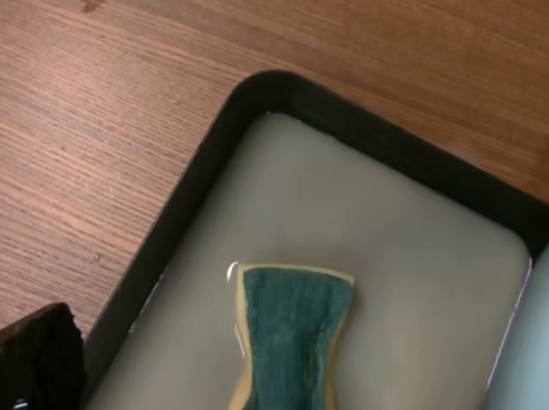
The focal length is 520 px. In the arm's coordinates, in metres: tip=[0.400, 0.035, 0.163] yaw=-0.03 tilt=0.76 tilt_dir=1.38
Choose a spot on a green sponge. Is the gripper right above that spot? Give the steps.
Green sponge: pixel (285, 346)
Spot straight below the gripper: (291, 314)
Gap right in the image: about -0.002 m
Gap up in the image: about -0.013 m
Image right, in the arm's axes = (cos(yaw), sin(yaw)) = (cos(-0.03), sin(-0.03)) = (1.000, -0.030)
Image up, in the arm's axes = (-sin(yaw), cos(yaw)) = (0.030, 1.000)
Move = gap right * image right + gap up * image up = -0.002 * (1.000, -0.030) + (-0.013) * (0.030, 1.000) = (-0.002, -0.013) m
New position = tip + move = (0.400, 0.035) + (-0.002, -0.013) = (0.398, 0.022) m
Length of the move = sqrt((-0.002)^2 + (-0.013)^2) = 0.013 m
Lined up (within 0.02 m)? 0.013 < 0.02, so yes
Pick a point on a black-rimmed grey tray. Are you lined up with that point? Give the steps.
Black-rimmed grey tray: pixel (390, 201)
Spot straight below the gripper: (291, 314)
Gap right in the image: about 0.052 m
Gap up in the image: about 0.058 m
Image right, in the arm's axes = (cos(yaw), sin(yaw)) = (cos(-0.03), sin(-0.03)) = (1.000, -0.030)
Image up, in the arm's axes = (-sin(yaw), cos(yaw)) = (0.030, 1.000)
Move = gap right * image right + gap up * image up = 0.052 * (1.000, -0.030) + 0.058 * (0.030, 1.000) = (0.054, 0.056) m
New position = tip + move = (0.400, 0.035) + (0.054, 0.056) = (0.454, 0.091) m
Length of the move = sqrt(0.054^2 + 0.056^2) = 0.078 m
Lined up (within 0.02 m)? 0.078 >= 0.02, so no
